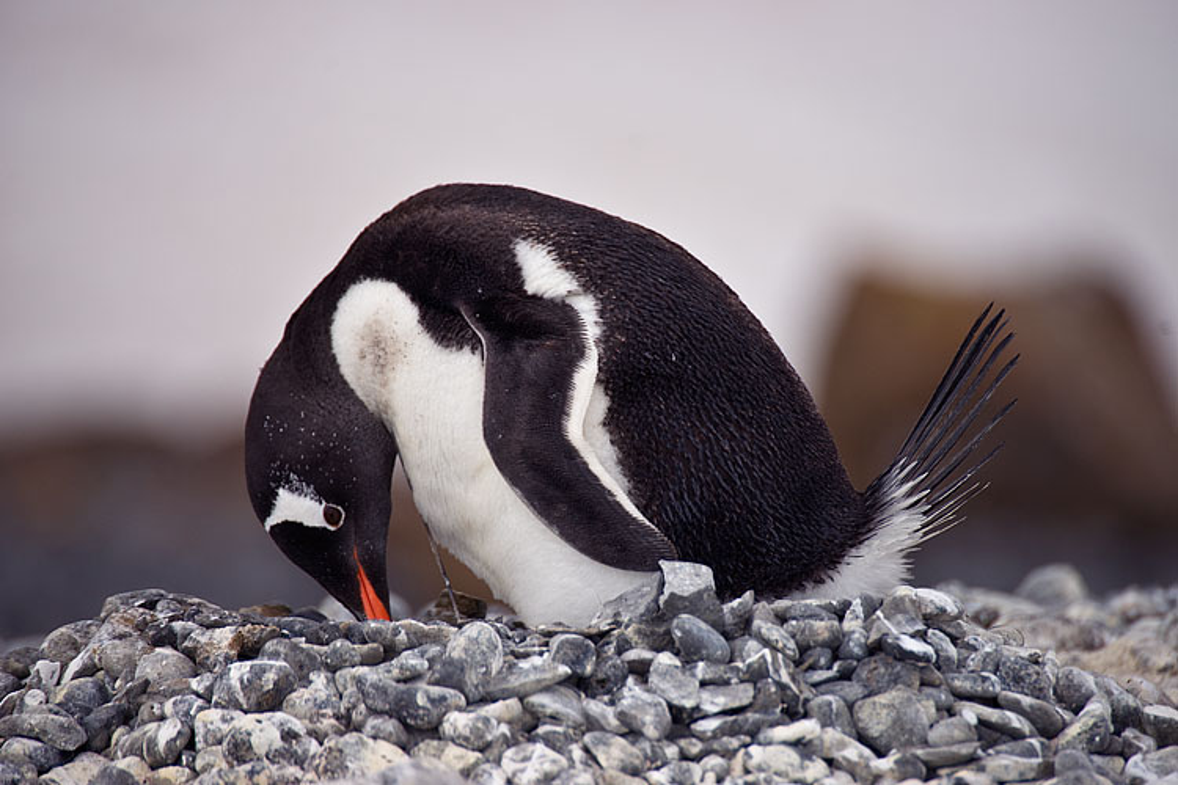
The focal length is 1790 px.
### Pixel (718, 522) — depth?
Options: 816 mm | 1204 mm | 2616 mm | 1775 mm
1204 mm

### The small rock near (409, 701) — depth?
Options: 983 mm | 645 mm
983 mm

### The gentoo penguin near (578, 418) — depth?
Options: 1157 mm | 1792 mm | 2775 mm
1157 mm

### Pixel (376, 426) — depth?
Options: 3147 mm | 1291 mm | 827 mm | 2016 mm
1291 mm

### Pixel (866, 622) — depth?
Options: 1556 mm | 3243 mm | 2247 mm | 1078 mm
1078 mm

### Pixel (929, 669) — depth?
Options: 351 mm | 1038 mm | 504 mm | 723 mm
1038 mm

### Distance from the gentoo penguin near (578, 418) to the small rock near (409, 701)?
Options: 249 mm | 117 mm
249 mm

